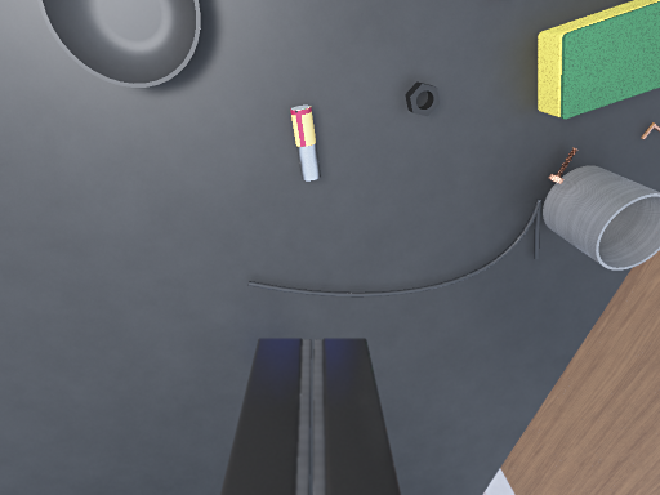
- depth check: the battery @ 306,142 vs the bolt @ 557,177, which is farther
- The bolt.
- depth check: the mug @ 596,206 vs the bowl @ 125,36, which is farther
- The mug.
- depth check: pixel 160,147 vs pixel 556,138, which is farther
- Pixel 556,138.
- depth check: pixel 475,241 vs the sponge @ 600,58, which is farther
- Pixel 475,241.
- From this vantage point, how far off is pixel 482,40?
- Around 35.5 cm.
